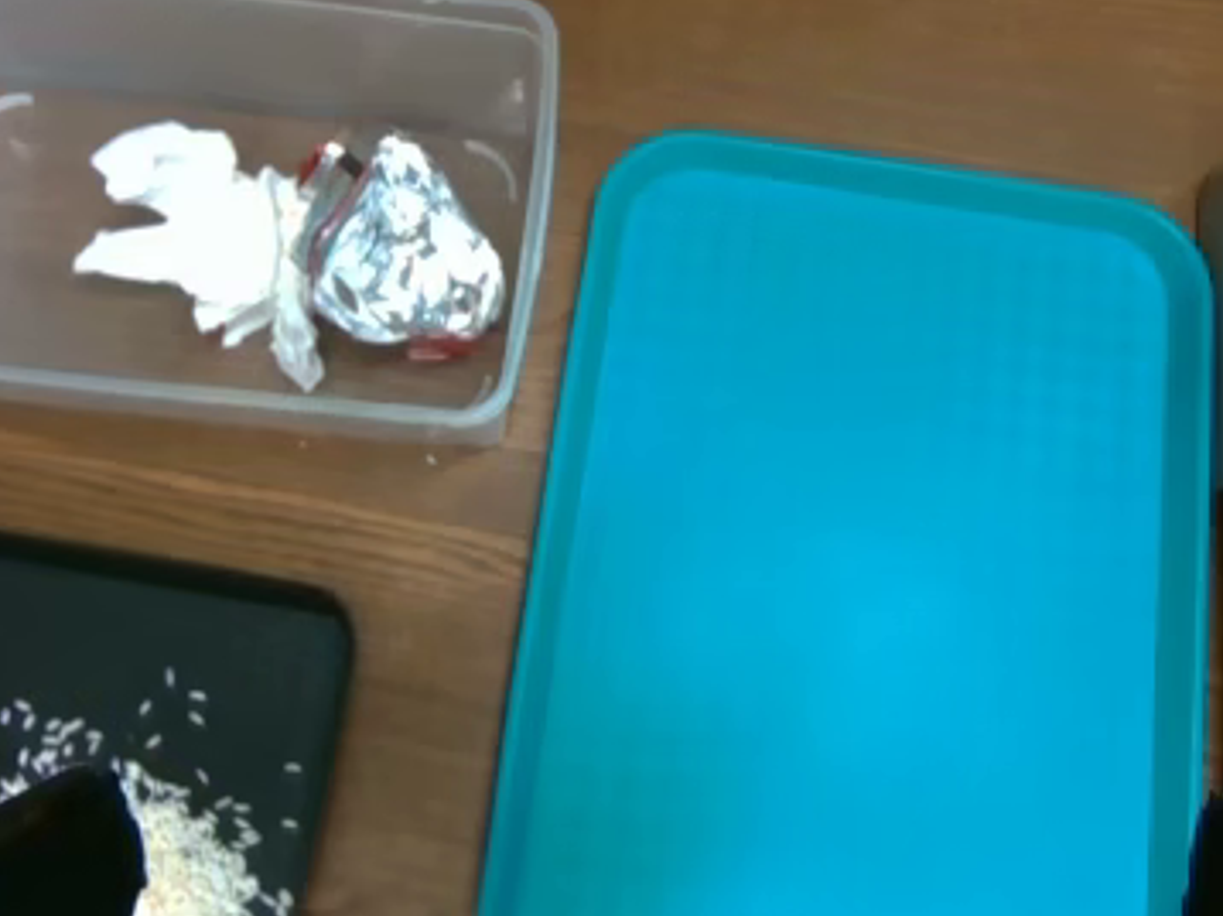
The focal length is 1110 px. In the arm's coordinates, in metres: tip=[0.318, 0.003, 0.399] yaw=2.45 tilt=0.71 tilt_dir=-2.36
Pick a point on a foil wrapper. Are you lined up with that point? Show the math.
Foil wrapper: pixel (408, 251)
Spot straight below the gripper: (586, 735)
Gap right in the picture ≈ -0.085 m
Gap up in the picture ≈ 0.206 m
Picture right, in the arm's axes = (cos(yaw), sin(yaw)) = (cos(2.45), sin(2.45)) = (-0.770, 0.638)
Picture up, in the arm's axes = (-sin(yaw), cos(yaw)) = (-0.638, -0.770)
Move = gap right × picture right + gap up × picture up = -0.085 × (-0.770, 0.638) + 0.206 × (-0.638, -0.770) = (-0.066, -0.213) m
Target = tip + move = (0.318, 0.003) + (-0.066, -0.213) = (0.252, -0.210) m
Distance to move = √((-0.066)² + (-0.213)²) = 0.223 m
Lined up (within 0.02 m)? 0.223 ≥ 0.02, so no
